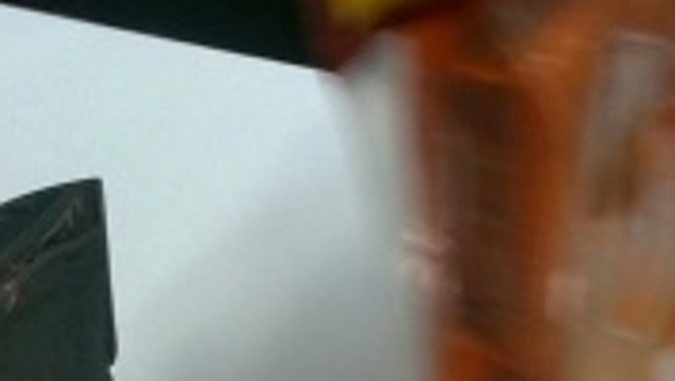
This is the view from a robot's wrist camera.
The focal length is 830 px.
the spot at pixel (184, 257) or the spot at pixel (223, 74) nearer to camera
spot at pixel (184, 257)

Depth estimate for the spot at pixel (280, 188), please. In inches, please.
13.3

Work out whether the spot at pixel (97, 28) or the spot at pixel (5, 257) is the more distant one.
spot at pixel (97, 28)

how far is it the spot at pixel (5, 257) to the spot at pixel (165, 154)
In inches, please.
10.9

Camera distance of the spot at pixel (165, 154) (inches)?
14.0

